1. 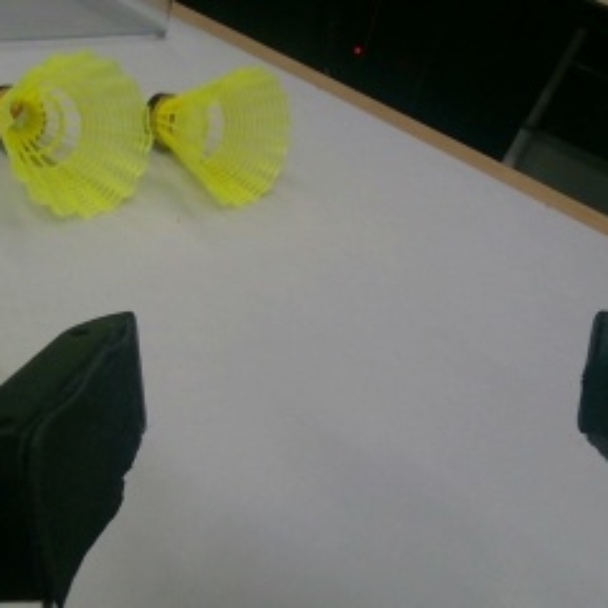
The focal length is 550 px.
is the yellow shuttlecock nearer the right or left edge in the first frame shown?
left

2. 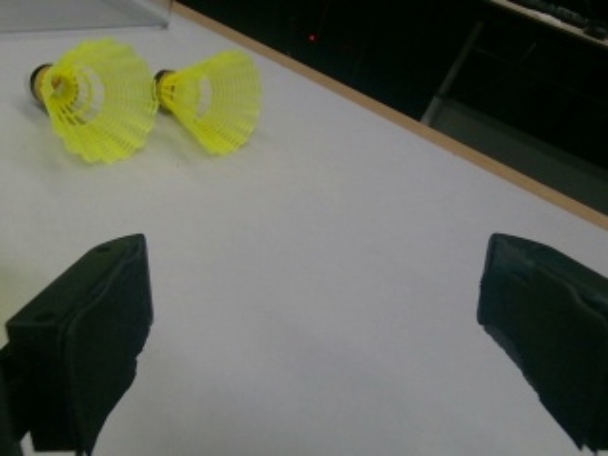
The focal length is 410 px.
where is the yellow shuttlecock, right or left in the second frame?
left

